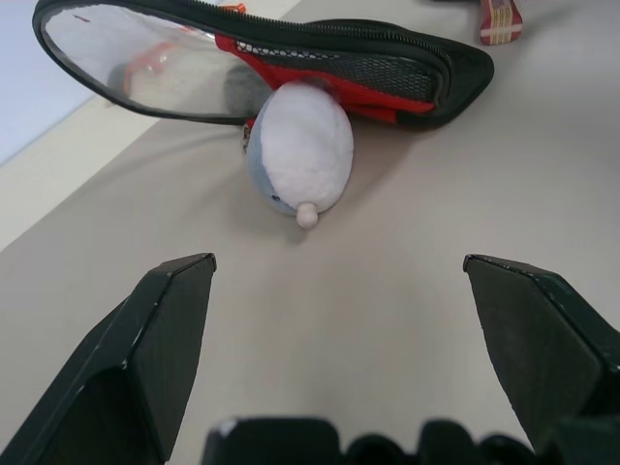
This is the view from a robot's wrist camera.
Estimate the extra distance from the camera to point (376, 179) compared with the small white wad at (301, 150).
Answer: 3.9 cm
What's the camera's distance to point (258, 57)?
Answer: 21.9 cm
Could you tell me how far apart the small white wad at (301, 150) and point (154, 325) really are?
Answer: 17.2 cm
Find the depth of point (199, 289).
Answer: 9.0 cm
Does point (154, 325) appear deeper in the image than point (490, 352)? Write 1 for yes and 0 for no.
Answer: 0
What's the additional depth of point (188, 274) compared with point (576, 350)?
Answer: 2.0 cm
what is distance between point (258, 57) and point (490, 352)
Answer: 19.6 cm
